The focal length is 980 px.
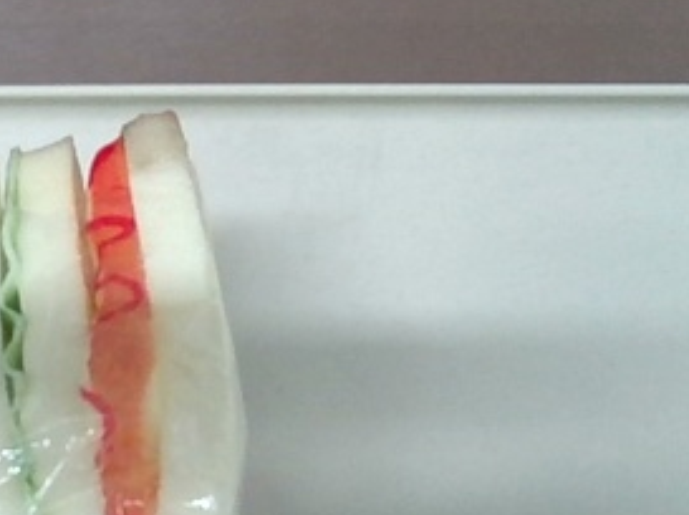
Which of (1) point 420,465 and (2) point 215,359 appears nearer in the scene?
(2) point 215,359

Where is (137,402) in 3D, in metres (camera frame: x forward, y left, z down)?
(0.148, 0.032, 0.022)

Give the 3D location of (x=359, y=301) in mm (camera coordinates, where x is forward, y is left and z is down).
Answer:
(315, -4, 14)

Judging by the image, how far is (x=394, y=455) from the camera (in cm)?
32.2

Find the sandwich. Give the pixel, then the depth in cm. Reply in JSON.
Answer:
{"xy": [97, 405], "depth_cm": 14.7}

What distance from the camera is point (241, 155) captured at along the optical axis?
0.304m

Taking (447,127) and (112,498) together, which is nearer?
(112,498)

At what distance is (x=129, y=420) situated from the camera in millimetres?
146

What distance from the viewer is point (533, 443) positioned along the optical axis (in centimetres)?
33.1

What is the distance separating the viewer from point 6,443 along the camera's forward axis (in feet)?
0.473

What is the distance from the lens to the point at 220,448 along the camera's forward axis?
5.80 inches

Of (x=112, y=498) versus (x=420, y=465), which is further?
(x=420, y=465)

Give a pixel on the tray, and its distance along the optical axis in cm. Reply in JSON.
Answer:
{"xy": [551, 435], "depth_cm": 33.2}

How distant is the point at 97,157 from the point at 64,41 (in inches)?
5.34

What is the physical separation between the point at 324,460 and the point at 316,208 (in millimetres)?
81

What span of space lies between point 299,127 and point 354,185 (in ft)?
0.082

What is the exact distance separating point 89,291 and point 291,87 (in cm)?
15.5

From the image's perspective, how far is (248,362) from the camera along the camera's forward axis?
0.310 meters

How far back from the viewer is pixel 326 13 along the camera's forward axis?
12.09 inches
